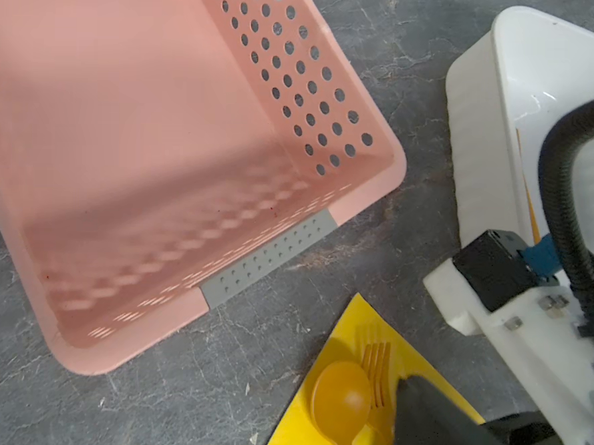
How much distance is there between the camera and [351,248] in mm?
348

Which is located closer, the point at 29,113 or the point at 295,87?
the point at 29,113

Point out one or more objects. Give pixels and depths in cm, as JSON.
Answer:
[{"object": "round-bowled spoon", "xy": [343, 405], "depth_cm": 30.2}, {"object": "pink perforated basket", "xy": [381, 149], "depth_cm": 27.9}, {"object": "fork", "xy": [377, 370], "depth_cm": 32.5}]

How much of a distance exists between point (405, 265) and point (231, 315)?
0.460 ft

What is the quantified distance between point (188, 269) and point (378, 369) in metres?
0.137

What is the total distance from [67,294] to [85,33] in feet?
0.556

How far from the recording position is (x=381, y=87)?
40.5 centimetres

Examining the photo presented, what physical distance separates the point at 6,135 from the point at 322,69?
7.94 inches

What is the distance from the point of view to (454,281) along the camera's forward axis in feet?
0.890

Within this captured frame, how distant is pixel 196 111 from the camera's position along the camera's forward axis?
30.8 centimetres

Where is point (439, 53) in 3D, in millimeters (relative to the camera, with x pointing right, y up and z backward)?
(126, 150, -453)

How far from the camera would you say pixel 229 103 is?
0.323 meters

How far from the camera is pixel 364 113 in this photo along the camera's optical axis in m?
0.278

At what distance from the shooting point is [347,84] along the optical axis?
27.7 centimetres

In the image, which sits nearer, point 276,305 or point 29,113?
point 29,113

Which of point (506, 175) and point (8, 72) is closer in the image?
point (8, 72)

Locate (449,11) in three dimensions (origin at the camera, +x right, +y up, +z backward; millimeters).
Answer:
(145, 199, -479)

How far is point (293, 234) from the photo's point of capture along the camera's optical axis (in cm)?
22.7
